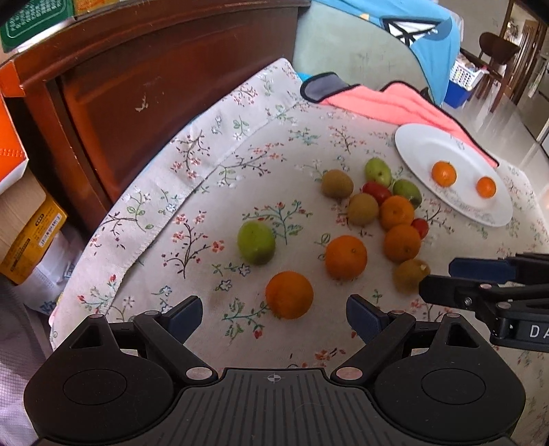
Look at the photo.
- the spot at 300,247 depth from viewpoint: 21 cm
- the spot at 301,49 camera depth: 43 cm
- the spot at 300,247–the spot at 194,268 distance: 9 cm
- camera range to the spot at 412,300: 19 cm
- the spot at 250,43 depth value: 28 cm
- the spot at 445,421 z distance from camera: 4 cm
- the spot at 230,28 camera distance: 23 cm
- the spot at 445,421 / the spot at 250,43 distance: 40 cm
